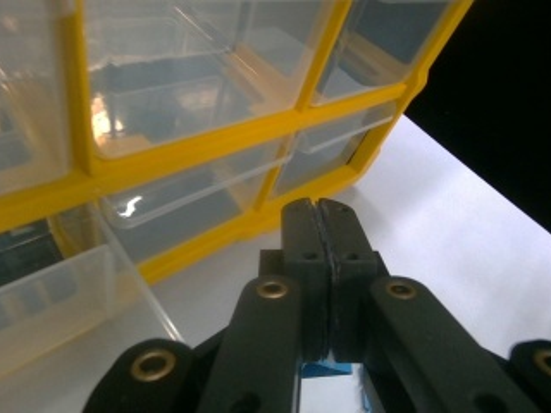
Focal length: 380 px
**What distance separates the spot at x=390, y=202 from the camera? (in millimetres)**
382

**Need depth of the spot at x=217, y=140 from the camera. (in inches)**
7.3

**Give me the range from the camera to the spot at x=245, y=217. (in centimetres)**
28.1

